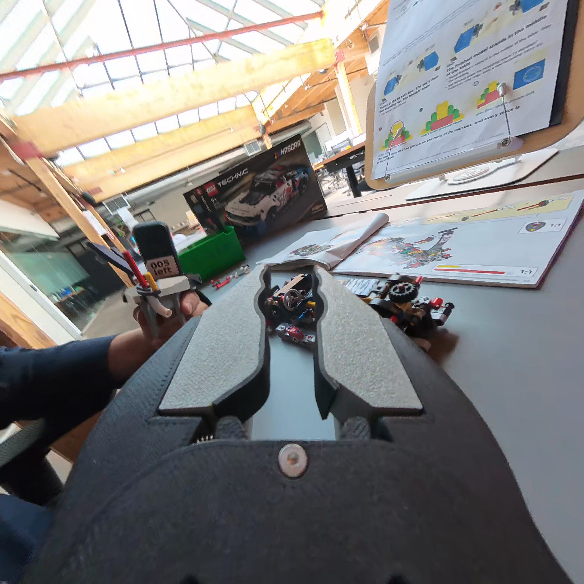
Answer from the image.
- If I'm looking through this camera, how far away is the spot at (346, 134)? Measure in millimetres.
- 4972 mm
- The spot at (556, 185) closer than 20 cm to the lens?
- no
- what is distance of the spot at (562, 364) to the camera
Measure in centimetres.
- 15 cm
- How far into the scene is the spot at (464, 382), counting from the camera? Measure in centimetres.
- 16 cm
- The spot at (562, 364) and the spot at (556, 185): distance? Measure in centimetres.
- 34 cm
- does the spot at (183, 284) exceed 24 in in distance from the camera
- no
